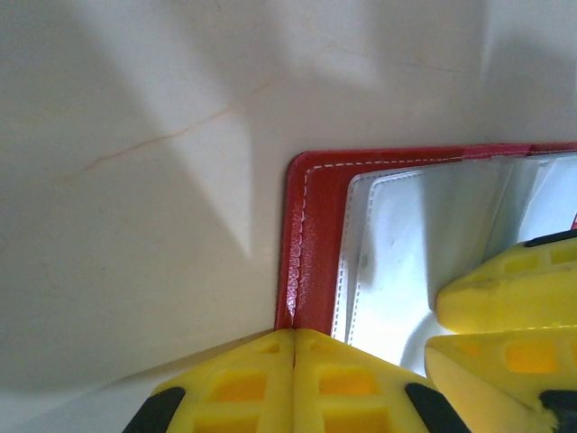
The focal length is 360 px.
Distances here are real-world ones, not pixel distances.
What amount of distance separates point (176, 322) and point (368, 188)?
5.4cm

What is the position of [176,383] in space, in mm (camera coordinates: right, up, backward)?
(-21, -31, -66)

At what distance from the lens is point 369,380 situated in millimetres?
70

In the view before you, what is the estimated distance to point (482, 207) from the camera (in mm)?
123

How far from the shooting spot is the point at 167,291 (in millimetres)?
72

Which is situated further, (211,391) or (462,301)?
(462,301)

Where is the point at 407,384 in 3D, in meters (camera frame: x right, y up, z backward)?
(0.022, -0.031, -0.064)

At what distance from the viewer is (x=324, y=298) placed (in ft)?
0.303

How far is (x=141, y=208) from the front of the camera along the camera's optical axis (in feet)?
0.209

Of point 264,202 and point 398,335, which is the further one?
point 398,335

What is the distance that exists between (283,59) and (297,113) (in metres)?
0.011

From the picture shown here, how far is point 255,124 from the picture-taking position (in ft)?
0.229

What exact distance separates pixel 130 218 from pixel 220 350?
4.0cm

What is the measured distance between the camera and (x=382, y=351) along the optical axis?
0.393 feet

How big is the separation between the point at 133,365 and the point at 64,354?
14 mm

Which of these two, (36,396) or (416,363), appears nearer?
(36,396)

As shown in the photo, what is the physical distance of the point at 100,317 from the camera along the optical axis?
0.217ft

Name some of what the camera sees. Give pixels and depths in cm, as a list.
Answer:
- bench (135, 180): 6.1 cm
- card holder (311, 234): 8.3 cm
